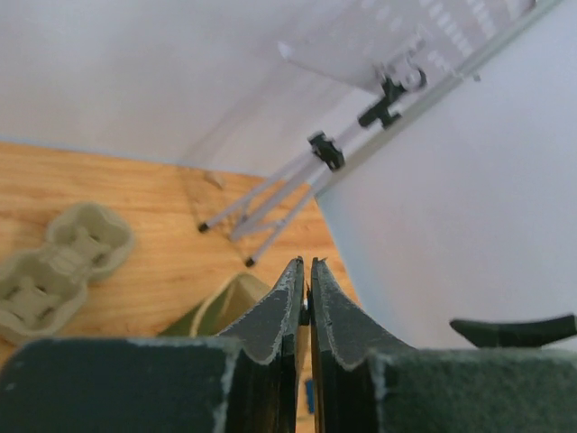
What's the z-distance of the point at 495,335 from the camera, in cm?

39.8 centimetres

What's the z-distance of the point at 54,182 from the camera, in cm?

66.5 centimetres

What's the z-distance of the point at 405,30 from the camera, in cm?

50.1 centimetres

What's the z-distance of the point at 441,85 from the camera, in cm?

91.3 centimetres

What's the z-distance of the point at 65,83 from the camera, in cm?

59.8 centimetres

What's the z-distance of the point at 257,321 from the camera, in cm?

8.6 centimetres

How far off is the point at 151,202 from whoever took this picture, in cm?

76.5 centimetres

